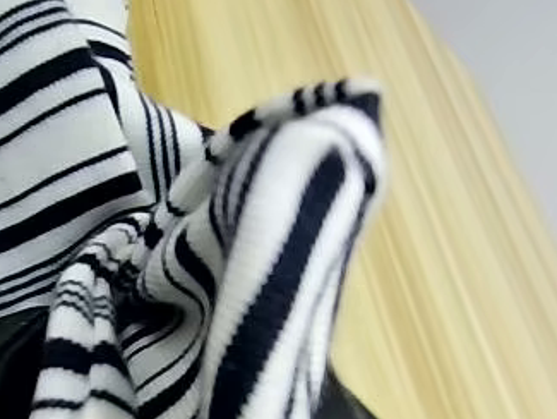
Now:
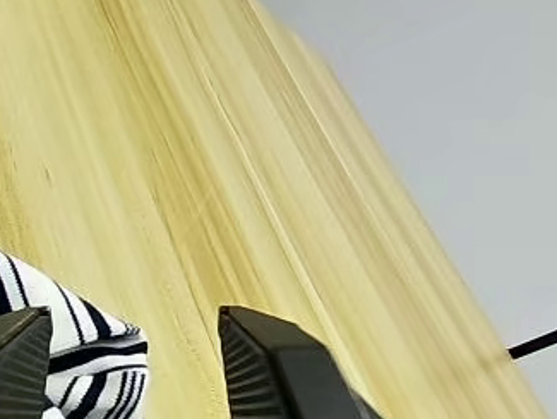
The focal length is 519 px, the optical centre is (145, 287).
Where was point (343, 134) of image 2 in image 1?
[495, 164]
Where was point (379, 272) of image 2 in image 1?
[531, 317]
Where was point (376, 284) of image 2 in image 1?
[529, 329]
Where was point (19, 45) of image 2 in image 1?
[227, 15]
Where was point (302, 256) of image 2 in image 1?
[465, 284]
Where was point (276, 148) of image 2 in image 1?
[439, 165]
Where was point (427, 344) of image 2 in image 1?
out of view
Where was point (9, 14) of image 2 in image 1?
out of view
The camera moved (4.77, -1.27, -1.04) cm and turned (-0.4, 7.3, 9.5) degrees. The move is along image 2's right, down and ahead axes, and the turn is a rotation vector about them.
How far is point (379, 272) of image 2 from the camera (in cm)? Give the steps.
In image 1: (531, 317)
Lens distortion: small
Corrected for the turn = (531, 317) rotated by (0.4, -7.3, -9.5) degrees = (436, 257)
Disparity in x = 436 − 379 = 57 px
Pixels from centre = 436 − 145 = 291 px
Depth = (focal length × move right − pixels from centre × move ahead) ÷ disparity = (519 × 4.77 − 291 × (-1.04)) ÷ 57 = (2475.63 − (-302.64)) ÷ 57 = 2778.27 ÷ 57 = 48.7 cm
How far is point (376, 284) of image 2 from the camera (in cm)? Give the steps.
In image 1: (529, 329)
Lens distortion: small
Corrected for the turn = (529, 329) rotated by (0.4, -7.3, -9.5) degrees = (436, 269)
Disparity in x = 436 − 376 = 60 px
Pixels from centre = 436 − 145 = 291 px
Depth = (focal length × move right − pixels from centre × move ahead) ÷ disparity = (519 × 4.77 − 291 × (-1.04)) ÷ 60 = (2475.63 − (-302.64)) ÷ 60 = 2778.27 ÷ 60 = 46.3 cm
